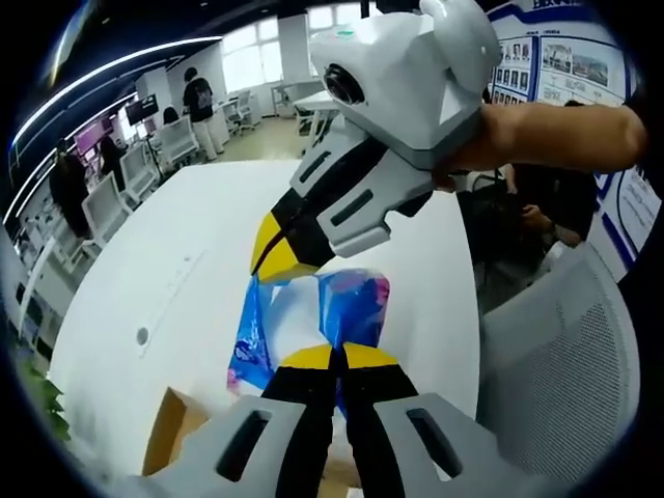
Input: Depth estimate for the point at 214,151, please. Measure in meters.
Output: 2.9 meters
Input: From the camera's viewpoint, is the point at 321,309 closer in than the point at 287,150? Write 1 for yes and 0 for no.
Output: 1
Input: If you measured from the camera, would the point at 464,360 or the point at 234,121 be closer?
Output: the point at 464,360
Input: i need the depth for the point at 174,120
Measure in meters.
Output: 2.0 meters
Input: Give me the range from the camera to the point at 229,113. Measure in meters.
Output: 3.4 meters
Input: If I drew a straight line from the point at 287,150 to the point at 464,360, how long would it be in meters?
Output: 3.0 meters
